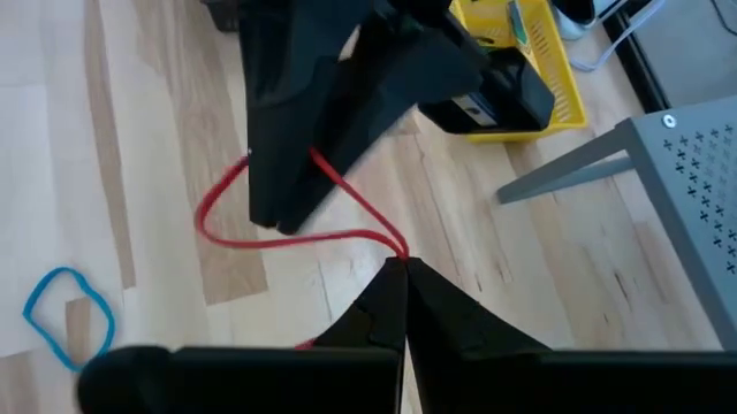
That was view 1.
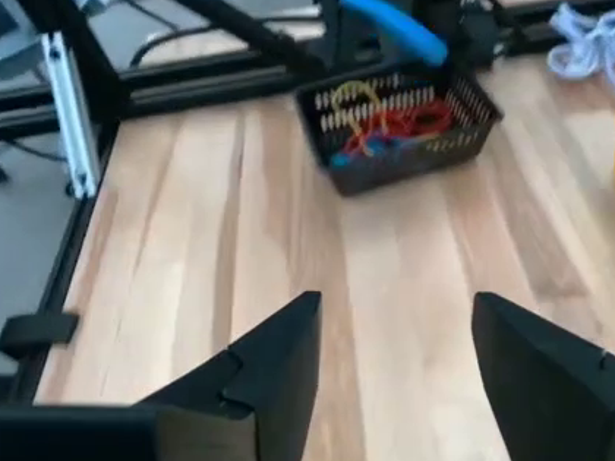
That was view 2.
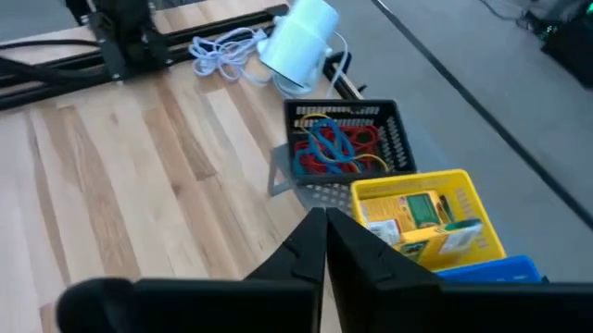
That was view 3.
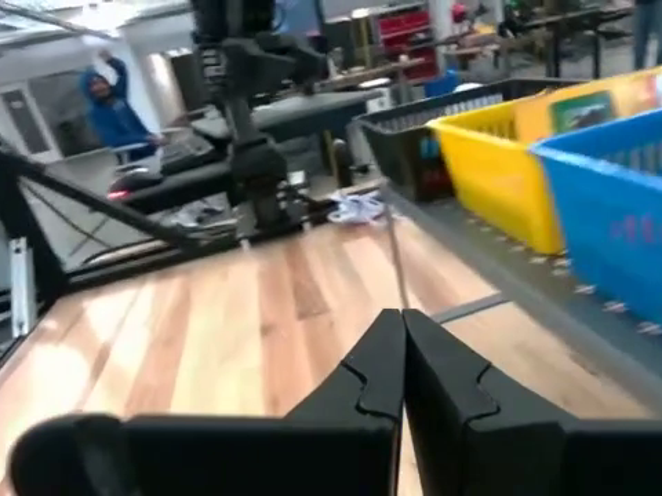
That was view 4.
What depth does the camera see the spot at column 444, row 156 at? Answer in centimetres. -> about 29.3 centimeters
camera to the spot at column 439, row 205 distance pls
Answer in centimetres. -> about 29.8 centimeters
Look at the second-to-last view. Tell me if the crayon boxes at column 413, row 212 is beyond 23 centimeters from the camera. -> yep
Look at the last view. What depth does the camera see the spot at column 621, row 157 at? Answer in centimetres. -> about 17.4 centimeters
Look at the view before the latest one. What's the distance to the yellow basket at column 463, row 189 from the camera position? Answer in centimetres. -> about 36.5 centimeters
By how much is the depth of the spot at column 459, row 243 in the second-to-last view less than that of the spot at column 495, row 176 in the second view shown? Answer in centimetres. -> 6.2 centimeters
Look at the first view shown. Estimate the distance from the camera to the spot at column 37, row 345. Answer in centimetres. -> about 24.3 centimeters
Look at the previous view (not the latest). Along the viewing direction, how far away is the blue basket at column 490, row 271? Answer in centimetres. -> about 31.0 centimeters
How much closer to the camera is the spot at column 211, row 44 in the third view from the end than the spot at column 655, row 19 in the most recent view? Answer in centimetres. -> 318.2 centimeters
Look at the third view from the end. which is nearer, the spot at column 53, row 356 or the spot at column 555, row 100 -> the spot at column 53, row 356
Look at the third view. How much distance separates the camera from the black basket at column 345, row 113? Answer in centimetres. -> about 41.9 centimeters
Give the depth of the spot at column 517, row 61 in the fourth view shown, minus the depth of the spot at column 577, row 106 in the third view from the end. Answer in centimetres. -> 441.4 centimeters
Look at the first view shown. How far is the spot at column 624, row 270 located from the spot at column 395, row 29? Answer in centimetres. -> about 39.7 centimeters
